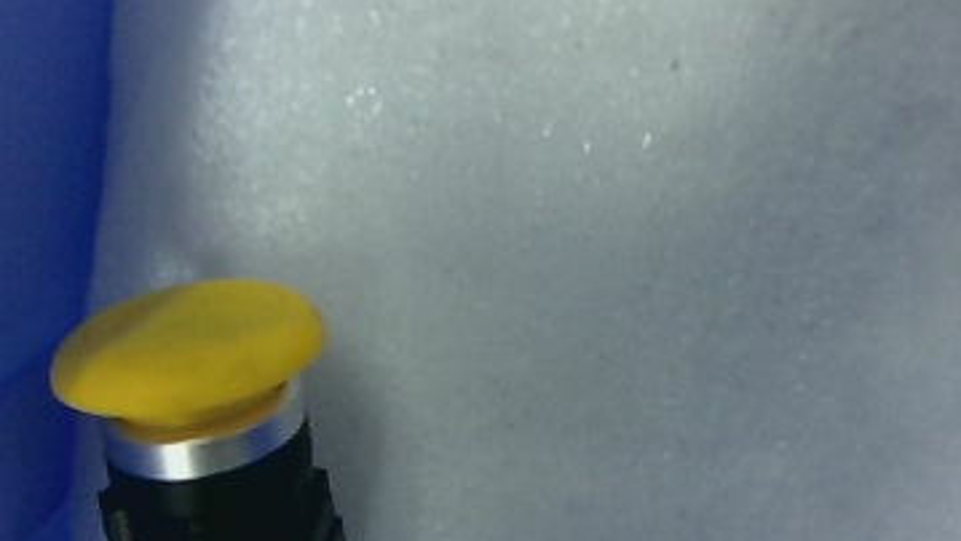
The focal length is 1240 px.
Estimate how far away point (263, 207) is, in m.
0.201
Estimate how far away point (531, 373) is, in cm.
20.3
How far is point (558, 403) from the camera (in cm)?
20.4
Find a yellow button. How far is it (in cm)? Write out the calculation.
Position in the image: (191, 362)
Opposite edges: (56, 389), (326, 335)
Size in the image = √((326 − 56)² + (389 − 335)²) = 275 px
Physical size ≈ 3.9 cm
Distance from the camera = focal length × physical size / size in the image = 1240 × 3.9 / 275 = 17.6 cm
